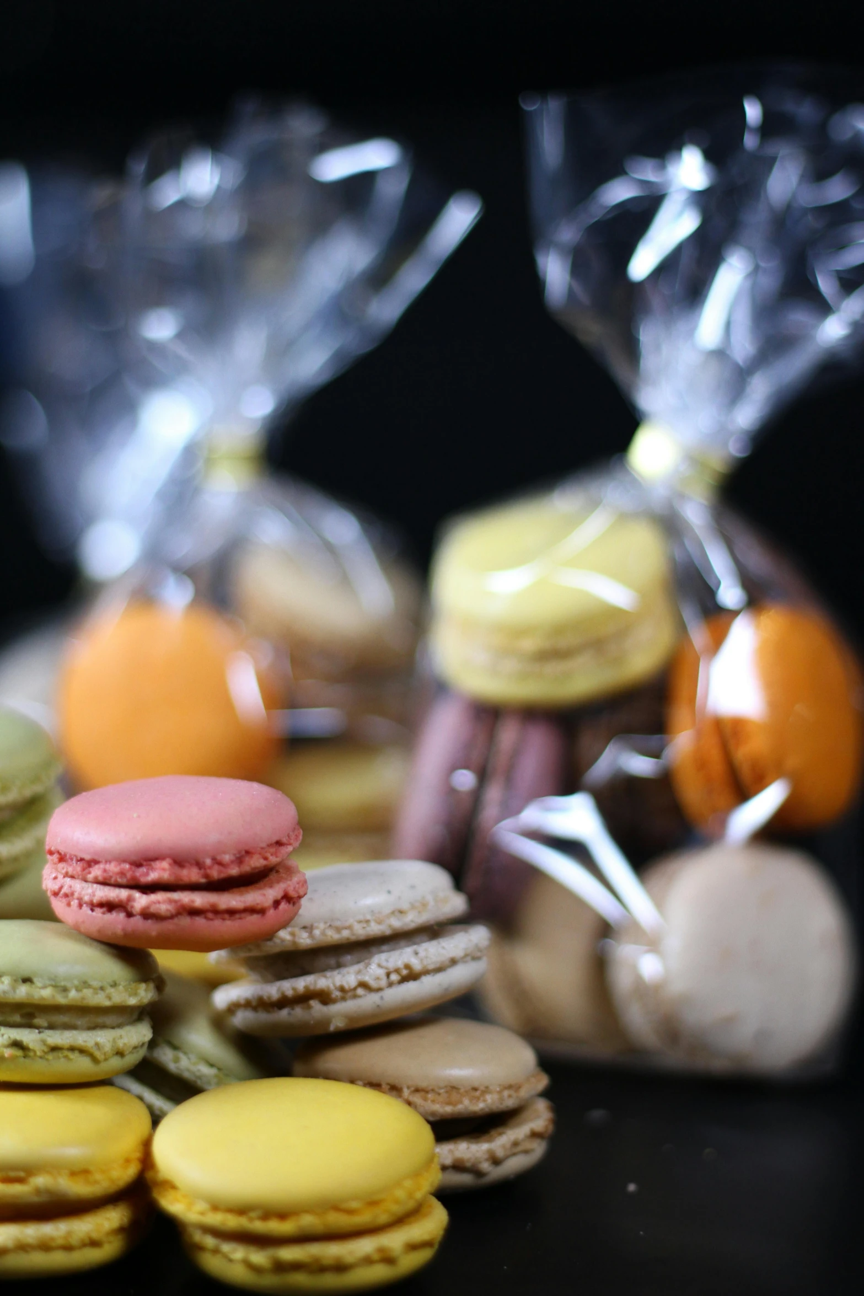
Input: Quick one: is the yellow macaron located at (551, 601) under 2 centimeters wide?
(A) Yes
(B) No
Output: (B) No
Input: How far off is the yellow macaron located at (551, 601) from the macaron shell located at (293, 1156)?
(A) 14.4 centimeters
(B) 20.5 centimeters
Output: (A) 14.4 centimeters
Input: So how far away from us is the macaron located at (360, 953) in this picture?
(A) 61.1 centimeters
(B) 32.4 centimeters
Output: (B) 32.4 centimeters
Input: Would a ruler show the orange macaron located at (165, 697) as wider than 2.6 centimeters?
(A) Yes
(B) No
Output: (A) Yes
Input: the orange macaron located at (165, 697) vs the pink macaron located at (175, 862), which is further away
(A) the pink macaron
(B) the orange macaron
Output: (B) the orange macaron
